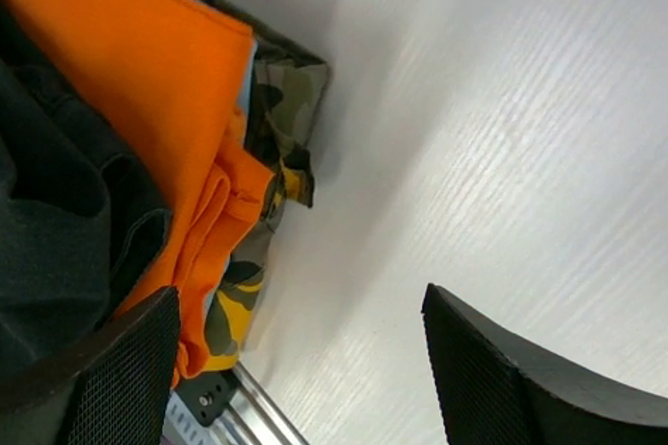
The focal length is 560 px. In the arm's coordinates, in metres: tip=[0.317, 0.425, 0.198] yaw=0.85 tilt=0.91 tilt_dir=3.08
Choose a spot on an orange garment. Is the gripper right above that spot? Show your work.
Orange garment: at (150, 57)
Spot straight below the gripper: (514, 207)
Gap right in the picture ≈ -0.145 m
Gap up in the picture ≈ 0.077 m
Picture right, in the arm's axes = (cos(yaw), sin(yaw)) = (cos(0.85), sin(0.85)) = (0.660, 0.751)
Picture up, in the arm's axes = (-sin(yaw), cos(yaw)) = (-0.751, 0.660)
Move = gap right × picture right + gap up × picture up = -0.145 × (0.660, 0.751) + 0.077 × (-0.751, 0.660) = (-0.154, -0.058) m
Goal = tip + move = (0.317, 0.425) + (-0.154, -0.058) = (0.163, 0.367) m
Distance to move = √((-0.154)² + (-0.058)²) = 0.165 m
Lined up (within 0.02 m)? 0.165 ≥ 0.02, so no
